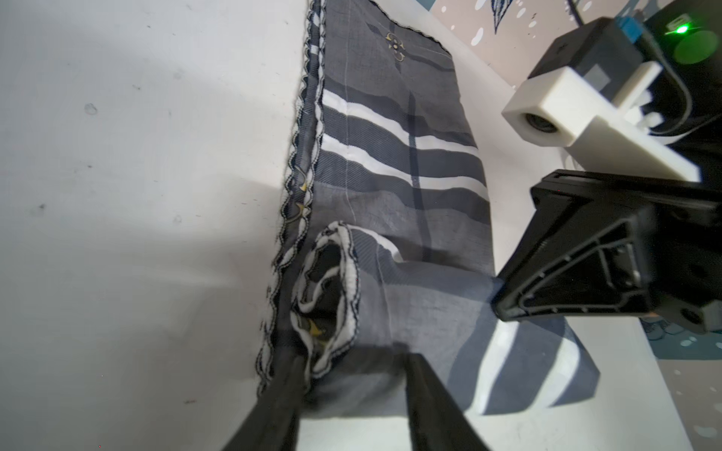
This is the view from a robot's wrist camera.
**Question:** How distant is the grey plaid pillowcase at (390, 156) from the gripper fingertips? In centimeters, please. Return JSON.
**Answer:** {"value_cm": 14.8}

